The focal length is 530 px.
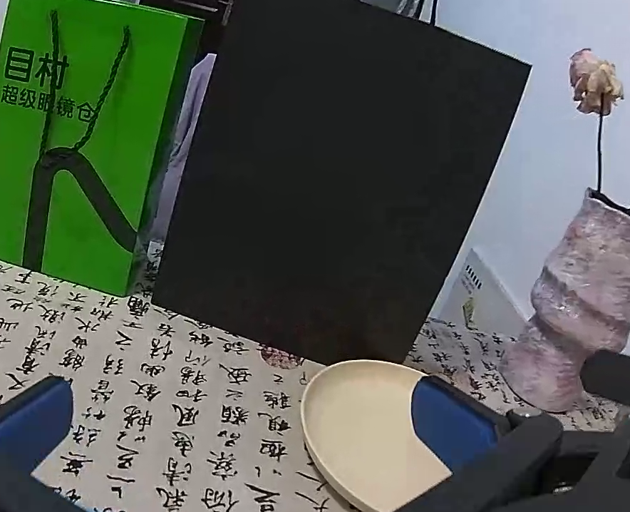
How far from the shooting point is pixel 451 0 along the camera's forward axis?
92.19 inches

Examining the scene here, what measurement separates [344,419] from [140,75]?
353 mm

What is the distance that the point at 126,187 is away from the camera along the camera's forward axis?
464 millimetres

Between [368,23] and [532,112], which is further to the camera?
[532,112]

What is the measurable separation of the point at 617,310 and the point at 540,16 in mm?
1334

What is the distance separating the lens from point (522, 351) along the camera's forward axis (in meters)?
0.607

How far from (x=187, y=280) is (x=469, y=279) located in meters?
1.228

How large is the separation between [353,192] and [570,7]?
1310mm

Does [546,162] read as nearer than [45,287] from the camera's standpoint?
No

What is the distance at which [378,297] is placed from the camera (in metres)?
0.495

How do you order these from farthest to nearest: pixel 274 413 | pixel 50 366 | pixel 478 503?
pixel 274 413
pixel 50 366
pixel 478 503

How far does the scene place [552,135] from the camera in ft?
4.412

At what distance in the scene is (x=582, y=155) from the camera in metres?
1.190

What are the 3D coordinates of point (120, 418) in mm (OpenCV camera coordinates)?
(-144, 124, 370)

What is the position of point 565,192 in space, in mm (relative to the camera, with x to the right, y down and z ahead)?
(635, -156, 1232)

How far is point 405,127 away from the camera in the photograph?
0.438 m

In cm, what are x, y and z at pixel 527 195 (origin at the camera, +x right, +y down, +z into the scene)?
(59.9, -16.7, 141.0)

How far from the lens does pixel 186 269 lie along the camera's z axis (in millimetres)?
499

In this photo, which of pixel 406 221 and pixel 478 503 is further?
pixel 406 221

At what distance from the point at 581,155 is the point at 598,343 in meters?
0.825

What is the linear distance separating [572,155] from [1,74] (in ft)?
4.131

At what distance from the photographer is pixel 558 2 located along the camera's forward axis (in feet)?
4.539

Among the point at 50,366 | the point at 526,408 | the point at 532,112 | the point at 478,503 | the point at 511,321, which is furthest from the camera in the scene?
the point at 532,112
